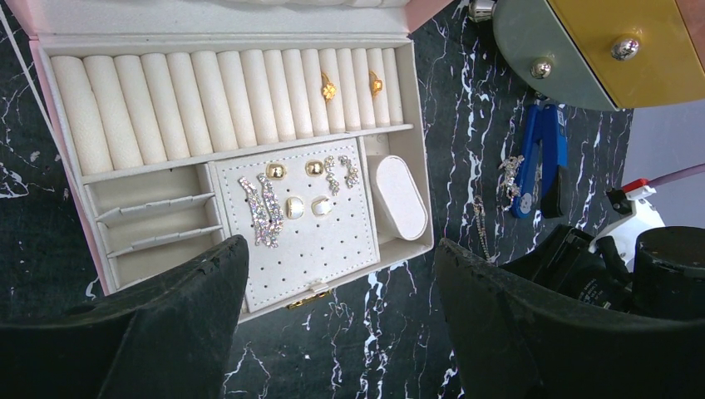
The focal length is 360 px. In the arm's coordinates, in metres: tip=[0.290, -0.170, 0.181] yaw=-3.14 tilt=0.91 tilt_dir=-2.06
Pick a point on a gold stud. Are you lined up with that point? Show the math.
Gold stud: pixel (275, 168)
Where the gripper would land if lowered vertically: (266, 217)
Gap right in the image ~ 0.008 m
Gap up in the image ~ 0.031 m
Image right, in the arm's axes = (cos(yaw), sin(yaw)) = (cos(-3.14), sin(-3.14)) = (-1.000, -0.002)
Image up, in the arm's axes = (-sin(yaw), cos(yaw)) = (0.002, -1.000)
Move = gap right * image right + gap up * image up = 0.008 * (-1.000, -0.002) + 0.031 * (0.002, -1.000) = (-0.008, -0.031) m
Goal = tip + move = (0.290, -0.170) + (-0.008, -0.031) = (0.282, -0.201) m
Distance to move = sqrt((-0.008)**2 + (-0.031)**2) = 0.032 m
Lined up (within 0.02 m)? 0.032 >= 0.02, so no
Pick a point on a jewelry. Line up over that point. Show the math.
Jewelry: pixel (351, 179)
Where the gripper would land if lowered vertically: (266, 217)
Gap right in the image ~ 0.064 m
Gap up in the image ~ 0.023 m
Image right, in the arm's axes = (cos(yaw), sin(yaw)) = (cos(-3.14), sin(-3.14)) = (-1.000, -0.002)
Image up, in the arm's axes = (-sin(yaw), cos(yaw)) = (0.002, -1.000)
Move = gap right * image right + gap up * image up = 0.064 * (-1.000, -0.002) + 0.023 * (0.002, -1.000) = (-0.064, -0.023) m
Goal = tip + move = (0.290, -0.170) + (-0.064, -0.023) = (0.226, -0.193) m
Distance to move = sqrt((-0.064)**2 + (-0.023)**2) = 0.068 m
Lined up before the move (within 0.02 m)? 0.068 >= 0.02, so no
